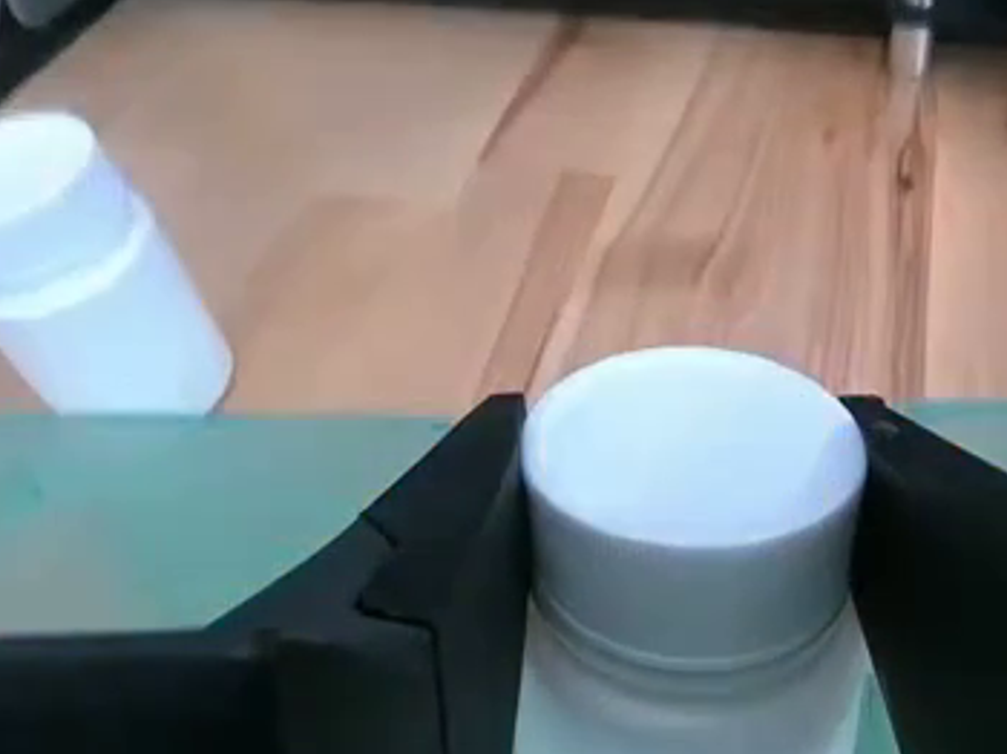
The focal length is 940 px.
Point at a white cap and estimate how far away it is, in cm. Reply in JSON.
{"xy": [691, 447], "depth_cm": 9.1}
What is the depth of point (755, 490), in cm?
8.6
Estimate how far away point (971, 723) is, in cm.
7.3
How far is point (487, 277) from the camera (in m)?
0.246
